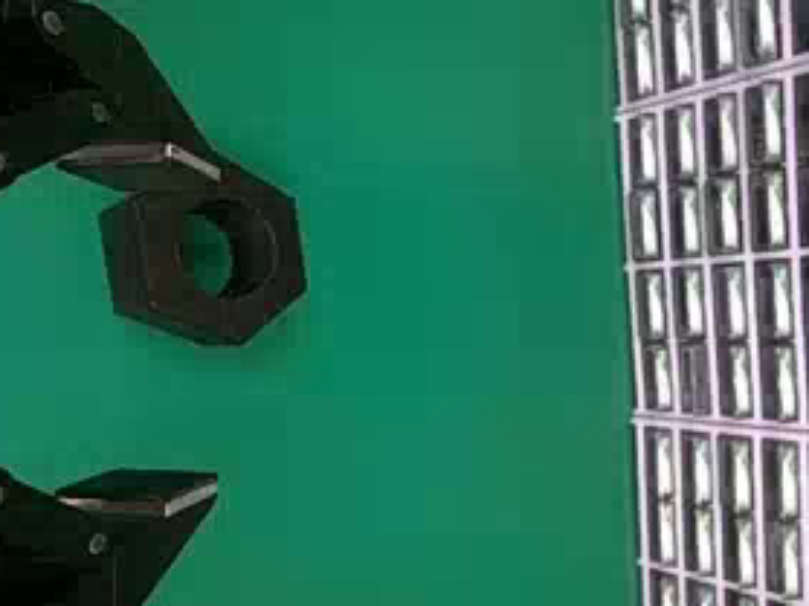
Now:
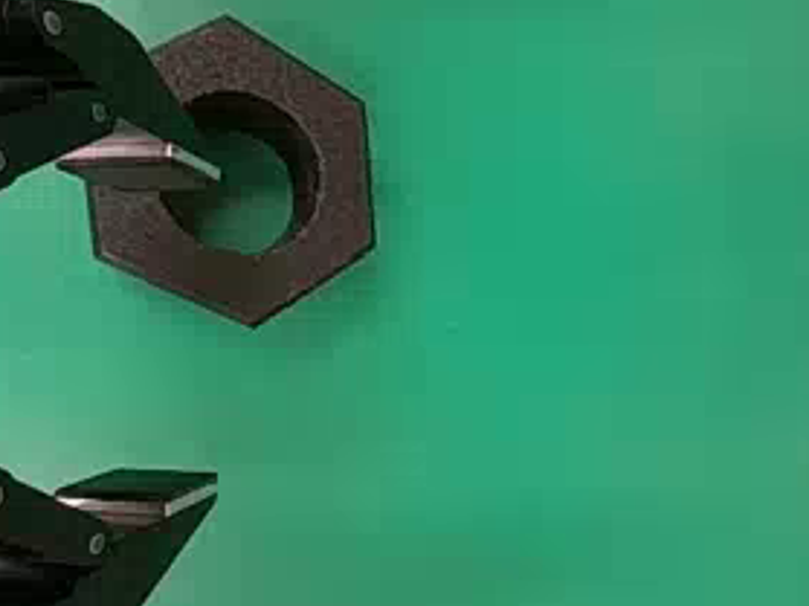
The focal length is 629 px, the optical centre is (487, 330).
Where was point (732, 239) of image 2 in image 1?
[509, 266]
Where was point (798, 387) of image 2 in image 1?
[561, 363]
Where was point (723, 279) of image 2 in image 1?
[506, 294]
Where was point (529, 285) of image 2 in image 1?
[384, 306]
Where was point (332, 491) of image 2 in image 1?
[268, 459]
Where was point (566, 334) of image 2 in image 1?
[411, 338]
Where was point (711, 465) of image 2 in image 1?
[511, 421]
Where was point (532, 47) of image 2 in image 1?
[374, 146]
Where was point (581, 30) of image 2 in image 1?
[403, 133]
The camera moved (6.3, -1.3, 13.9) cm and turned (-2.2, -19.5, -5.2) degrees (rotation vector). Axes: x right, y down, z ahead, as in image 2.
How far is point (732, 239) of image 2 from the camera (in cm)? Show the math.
In image 1: (509, 266)
Lens distortion: small
Without the rotation = (509, 266) rotated by (2.2, 19.5, 5.2) degrees = (743, 248)
Disparity in x = 743 - 732 = 11 px
Pixels from centre = 743 - 487 = 256 px
Depth = (focal length · move right - pixels from centre · move ahead) / disparity = (629 · 6.3 - 256 · 13.9) / 11 = (3962.7 - 3558.4) / 11 = 404.3 / 11 = 36.8 cm
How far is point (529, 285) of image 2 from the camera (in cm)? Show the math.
In image 1: (384, 306)
Lens distortion: small
Without the rotation = (384, 306) rotated by (2.2, 19.5, 5.2) degrees = (604, 282)
Disparity in x = 604 - 529 = 75 px
Pixels from centre = 604 - 487 = 117 px
Depth = (focal length · move right - pixels from centre · move ahead) / disparity = (629 · 6.3 - 117 · 13.9) / 75 = (3962.7 - 1626.3) / 75 = 2336.4 / 75 = 31.2 cm
